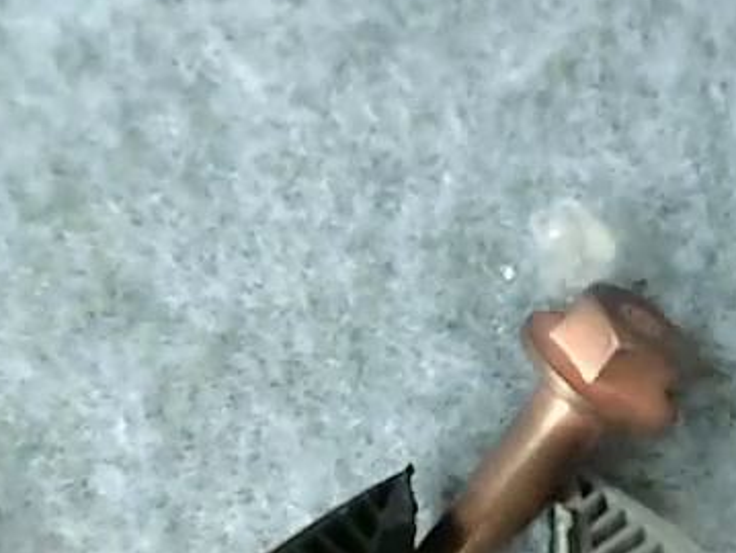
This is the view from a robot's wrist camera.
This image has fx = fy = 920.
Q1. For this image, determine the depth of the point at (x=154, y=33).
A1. Approximately 110 millimeters

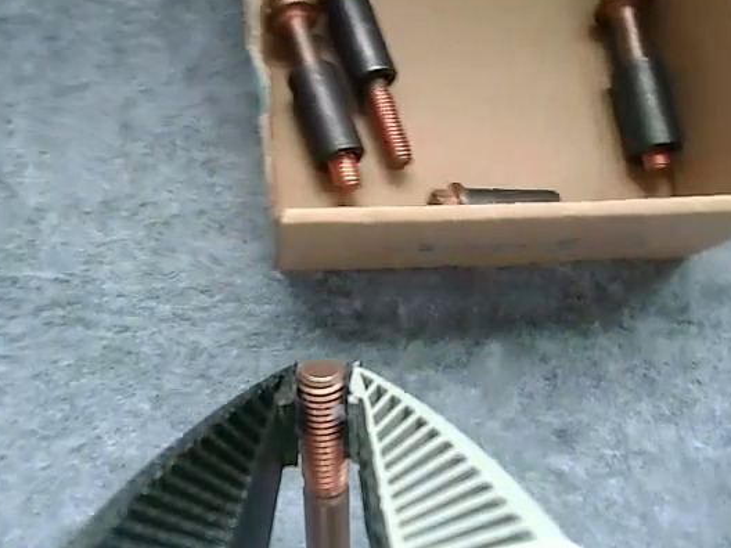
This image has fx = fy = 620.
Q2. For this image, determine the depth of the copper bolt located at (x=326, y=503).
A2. Approximately 123 millimeters

